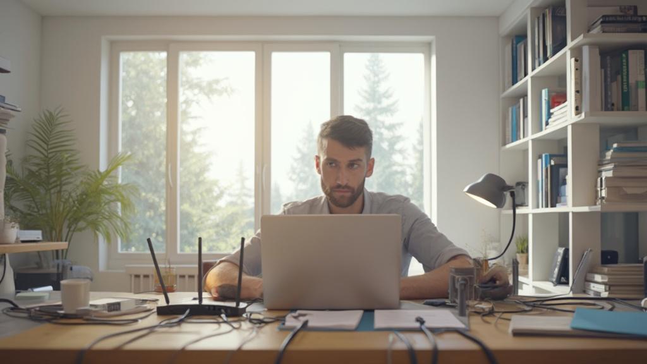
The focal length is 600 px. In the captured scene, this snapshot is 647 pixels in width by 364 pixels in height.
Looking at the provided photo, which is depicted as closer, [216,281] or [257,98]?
[216,281]

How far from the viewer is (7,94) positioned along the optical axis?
427cm

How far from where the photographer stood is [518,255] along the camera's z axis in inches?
170

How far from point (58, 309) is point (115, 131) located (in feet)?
11.1

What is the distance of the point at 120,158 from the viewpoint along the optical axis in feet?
14.8

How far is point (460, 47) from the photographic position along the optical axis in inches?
186

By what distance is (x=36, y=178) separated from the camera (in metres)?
4.36

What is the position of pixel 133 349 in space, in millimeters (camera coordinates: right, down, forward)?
(-389, 342, 1224)

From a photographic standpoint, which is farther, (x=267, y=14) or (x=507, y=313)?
(x=267, y=14)

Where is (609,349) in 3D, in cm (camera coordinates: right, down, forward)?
(57, 34, 120)

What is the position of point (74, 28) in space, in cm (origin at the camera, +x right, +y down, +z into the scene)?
(-196, -122, 473)

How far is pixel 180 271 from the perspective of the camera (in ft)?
15.1

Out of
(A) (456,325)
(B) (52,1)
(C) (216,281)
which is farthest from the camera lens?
(B) (52,1)

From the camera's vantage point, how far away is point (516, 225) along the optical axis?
443cm

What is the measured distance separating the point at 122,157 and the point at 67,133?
0.54 m

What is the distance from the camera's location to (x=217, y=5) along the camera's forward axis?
4445 millimetres

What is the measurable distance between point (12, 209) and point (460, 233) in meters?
3.27

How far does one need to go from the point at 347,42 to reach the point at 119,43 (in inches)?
73.3

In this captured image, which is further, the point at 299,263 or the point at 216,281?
the point at 216,281

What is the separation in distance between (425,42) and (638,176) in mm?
2324

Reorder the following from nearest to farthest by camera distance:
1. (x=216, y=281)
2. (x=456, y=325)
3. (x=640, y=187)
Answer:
(x=456, y=325) → (x=216, y=281) → (x=640, y=187)

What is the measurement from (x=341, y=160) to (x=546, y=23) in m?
2.04

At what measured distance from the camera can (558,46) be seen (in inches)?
143
